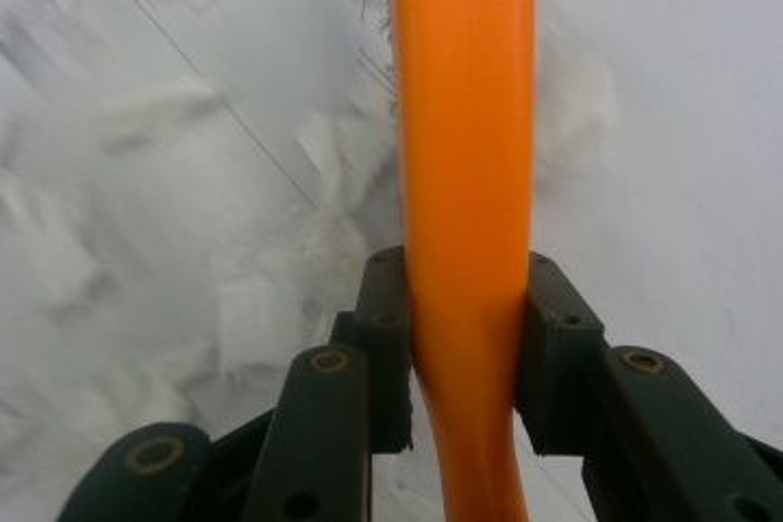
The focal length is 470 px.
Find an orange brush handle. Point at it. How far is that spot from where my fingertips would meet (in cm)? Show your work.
Where the fingertips would meet: at (452, 288), depth ≈ 11.2 cm
Orange brush handle: at (464, 38), depth ≈ 7.3 cm
Forward = object depth - fingertip depth = 7.3 - 11.2 = -3.9 cm
Right of the fingertips ≈ -0.1 cm
Down from the fingertips ≈ -4.1 cm
Straight-line distance = sqrt(forward^2 + right^2 + down^2) = sqrt((-3.9)^2 + (-0.1)^2 + (-4.1)^2) = 5.7 cm
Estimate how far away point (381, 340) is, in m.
0.076
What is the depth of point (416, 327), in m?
0.089
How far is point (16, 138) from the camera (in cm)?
15.8
